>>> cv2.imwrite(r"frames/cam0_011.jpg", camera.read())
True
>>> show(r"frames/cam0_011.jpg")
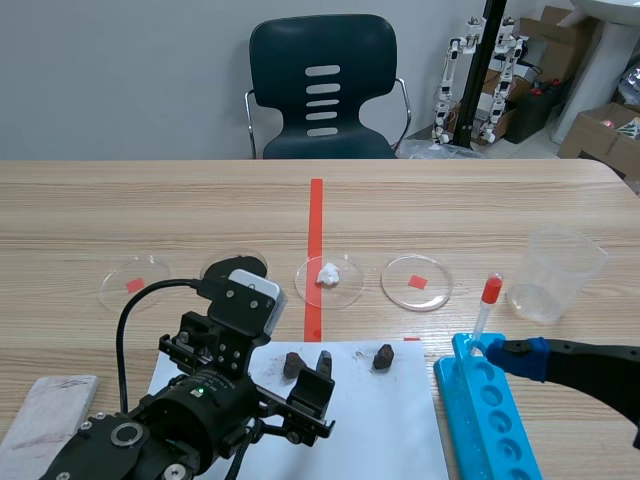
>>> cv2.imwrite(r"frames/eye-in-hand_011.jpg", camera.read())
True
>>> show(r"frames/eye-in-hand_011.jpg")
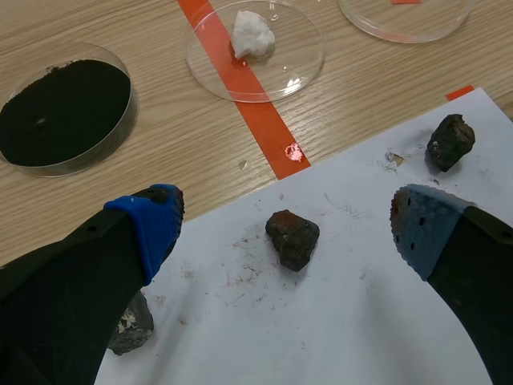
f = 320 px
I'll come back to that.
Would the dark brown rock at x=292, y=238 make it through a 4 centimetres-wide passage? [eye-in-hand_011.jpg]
yep

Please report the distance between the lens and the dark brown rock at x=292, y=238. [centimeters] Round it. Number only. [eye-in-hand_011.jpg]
14

